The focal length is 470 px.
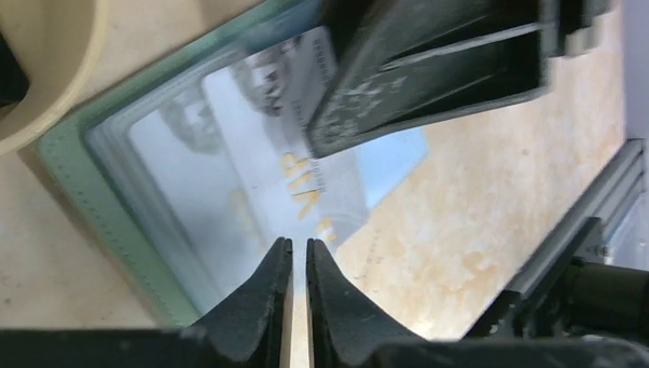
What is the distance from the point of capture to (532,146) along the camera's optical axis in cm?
37.5

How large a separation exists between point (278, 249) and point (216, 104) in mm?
53

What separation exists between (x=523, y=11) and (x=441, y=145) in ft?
0.447

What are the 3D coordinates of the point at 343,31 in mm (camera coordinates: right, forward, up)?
(7, 174, 56)

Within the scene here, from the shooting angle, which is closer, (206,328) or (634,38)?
(206,328)

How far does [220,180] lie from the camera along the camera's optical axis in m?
0.153

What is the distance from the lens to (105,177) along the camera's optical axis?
0.132 meters

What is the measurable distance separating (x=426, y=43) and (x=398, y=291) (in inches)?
5.80

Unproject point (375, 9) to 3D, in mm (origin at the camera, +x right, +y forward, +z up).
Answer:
(15, 142, 53)

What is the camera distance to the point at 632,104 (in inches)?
24.42

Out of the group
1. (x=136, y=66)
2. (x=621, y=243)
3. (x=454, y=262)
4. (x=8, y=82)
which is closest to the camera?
(x=8, y=82)

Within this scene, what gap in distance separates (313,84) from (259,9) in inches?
1.38

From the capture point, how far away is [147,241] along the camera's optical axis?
141 millimetres

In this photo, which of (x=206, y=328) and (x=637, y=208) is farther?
(x=637, y=208)

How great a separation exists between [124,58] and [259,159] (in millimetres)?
54

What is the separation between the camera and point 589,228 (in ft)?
1.535

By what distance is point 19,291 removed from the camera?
0.407 feet

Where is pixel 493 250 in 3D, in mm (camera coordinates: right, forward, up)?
(119, 336, -47)

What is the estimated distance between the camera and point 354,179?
202mm

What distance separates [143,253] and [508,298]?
30.0 cm

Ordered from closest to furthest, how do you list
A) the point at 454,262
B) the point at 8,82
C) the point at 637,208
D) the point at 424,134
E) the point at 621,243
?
the point at 8,82, the point at 424,134, the point at 454,262, the point at 621,243, the point at 637,208

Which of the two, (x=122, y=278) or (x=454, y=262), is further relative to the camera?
(x=454, y=262)

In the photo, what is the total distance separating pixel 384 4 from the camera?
0.139m
